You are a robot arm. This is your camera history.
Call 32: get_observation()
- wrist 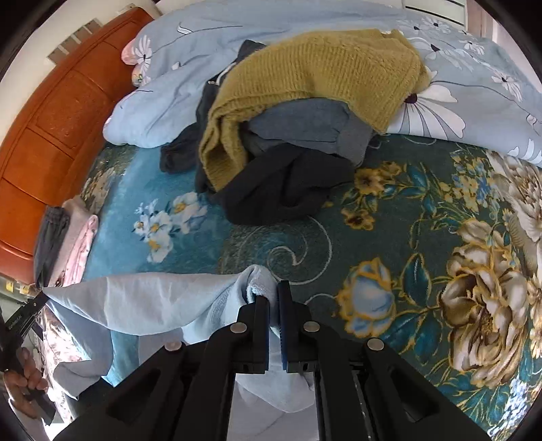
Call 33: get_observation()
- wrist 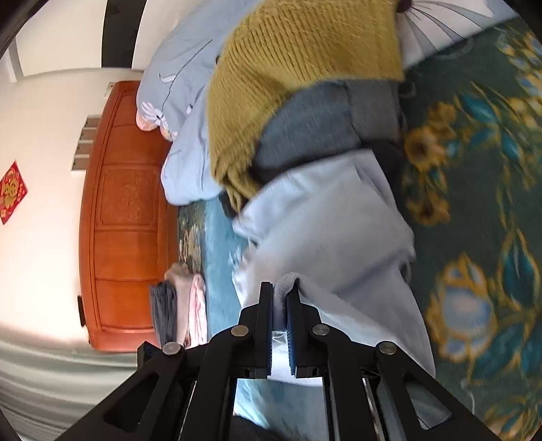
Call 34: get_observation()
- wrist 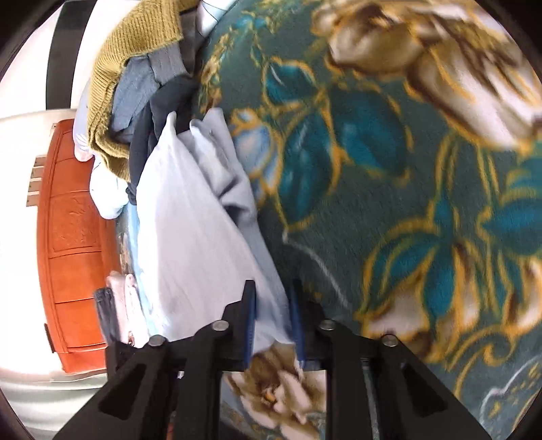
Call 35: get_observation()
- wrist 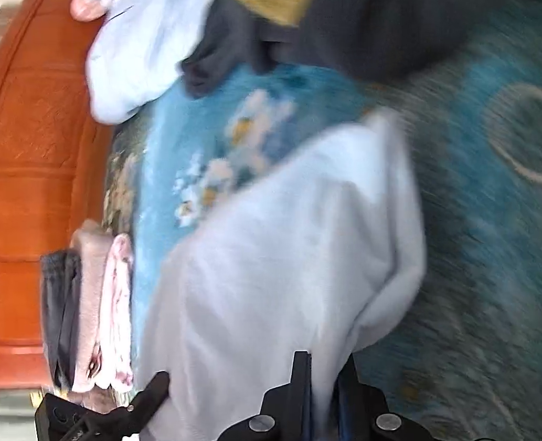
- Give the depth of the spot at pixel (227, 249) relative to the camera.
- Close to 6.5 inches.
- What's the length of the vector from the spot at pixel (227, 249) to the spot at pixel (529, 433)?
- roughly 6.4 inches
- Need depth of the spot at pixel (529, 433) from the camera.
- Roughly 2.7 inches.
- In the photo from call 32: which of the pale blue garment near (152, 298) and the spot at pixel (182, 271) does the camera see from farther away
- The spot at pixel (182, 271).
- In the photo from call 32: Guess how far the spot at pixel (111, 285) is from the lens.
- Its depth is about 7.4 inches.
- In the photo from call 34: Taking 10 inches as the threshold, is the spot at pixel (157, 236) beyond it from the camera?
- No
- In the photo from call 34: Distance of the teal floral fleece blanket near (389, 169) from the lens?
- Approximately 3.4 inches.
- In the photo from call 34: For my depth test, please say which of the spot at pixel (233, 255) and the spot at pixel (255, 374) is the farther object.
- The spot at pixel (255, 374) is deeper.
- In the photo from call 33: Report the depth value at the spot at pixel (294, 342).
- I'd say 2.8 inches.
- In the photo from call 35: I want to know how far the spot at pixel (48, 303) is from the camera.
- Around 19.1 inches.
